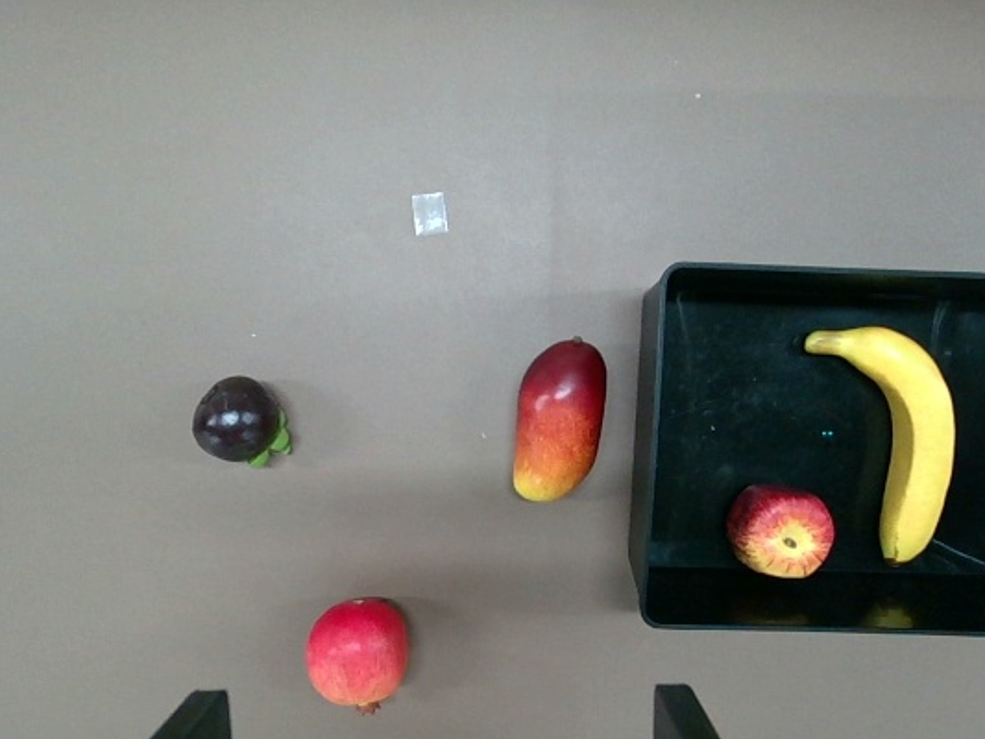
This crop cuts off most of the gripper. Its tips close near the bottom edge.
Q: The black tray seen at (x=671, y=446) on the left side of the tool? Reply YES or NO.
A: NO
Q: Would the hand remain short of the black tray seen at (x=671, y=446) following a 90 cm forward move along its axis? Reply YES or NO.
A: NO
